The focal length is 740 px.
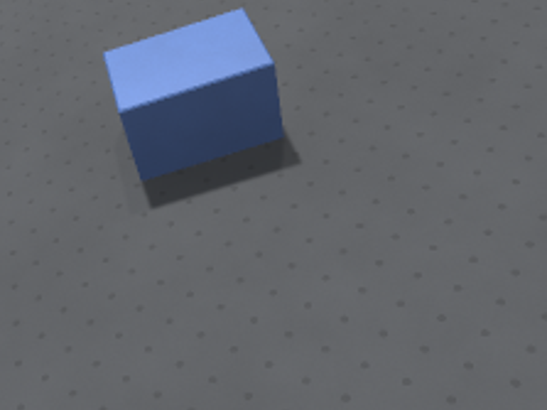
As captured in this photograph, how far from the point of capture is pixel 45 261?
0.25 metres

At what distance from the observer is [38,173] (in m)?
0.28

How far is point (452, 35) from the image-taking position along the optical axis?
307mm

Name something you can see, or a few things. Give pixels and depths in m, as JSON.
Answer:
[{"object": "block", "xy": [195, 94], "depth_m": 0.252}]

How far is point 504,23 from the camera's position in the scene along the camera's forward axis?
12.15 inches

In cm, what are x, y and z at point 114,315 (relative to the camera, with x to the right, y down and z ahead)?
(-5.1, 3.5, 22.7)

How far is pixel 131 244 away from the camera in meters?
0.25

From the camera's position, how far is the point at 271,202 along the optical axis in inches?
10.02

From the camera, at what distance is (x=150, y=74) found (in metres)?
0.26

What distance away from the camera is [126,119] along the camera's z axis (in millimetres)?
249
